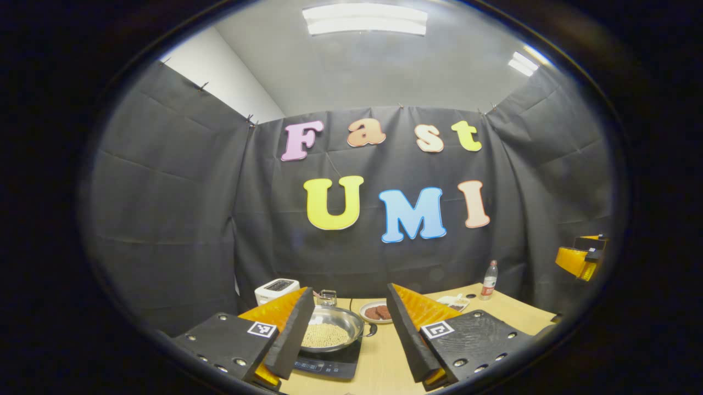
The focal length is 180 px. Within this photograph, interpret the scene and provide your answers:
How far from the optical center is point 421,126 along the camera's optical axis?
1.101 metres

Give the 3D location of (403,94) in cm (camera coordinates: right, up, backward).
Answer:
(82.8, 190.8, -220.0)

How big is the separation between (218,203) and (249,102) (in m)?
1.659

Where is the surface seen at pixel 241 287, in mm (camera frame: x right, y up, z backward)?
(-727, -657, -873)

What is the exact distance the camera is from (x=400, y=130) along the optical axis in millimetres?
1105

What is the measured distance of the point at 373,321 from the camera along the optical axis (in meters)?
0.568

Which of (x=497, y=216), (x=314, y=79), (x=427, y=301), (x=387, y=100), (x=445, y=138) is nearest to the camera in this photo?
(x=427, y=301)

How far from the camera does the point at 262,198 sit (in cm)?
103.6

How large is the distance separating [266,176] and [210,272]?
793mm

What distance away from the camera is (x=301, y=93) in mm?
2221

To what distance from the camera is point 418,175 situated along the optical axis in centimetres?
100.0

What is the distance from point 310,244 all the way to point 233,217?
0.582m

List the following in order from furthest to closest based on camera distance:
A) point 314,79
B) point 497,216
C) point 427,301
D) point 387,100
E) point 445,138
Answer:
point 387,100, point 314,79, point 445,138, point 497,216, point 427,301

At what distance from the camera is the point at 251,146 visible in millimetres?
1165

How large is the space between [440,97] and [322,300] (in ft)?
10.414

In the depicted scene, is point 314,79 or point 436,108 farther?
point 314,79

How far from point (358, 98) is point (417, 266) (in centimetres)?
274.5

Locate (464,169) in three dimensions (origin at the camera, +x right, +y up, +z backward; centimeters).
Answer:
(76.4, 23.9, -98.1)

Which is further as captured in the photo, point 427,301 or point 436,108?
point 436,108

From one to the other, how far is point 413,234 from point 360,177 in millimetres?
485

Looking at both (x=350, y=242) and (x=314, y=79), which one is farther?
(x=314, y=79)

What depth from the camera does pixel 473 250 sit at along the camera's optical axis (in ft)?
2.860

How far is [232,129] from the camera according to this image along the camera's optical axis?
1.080m
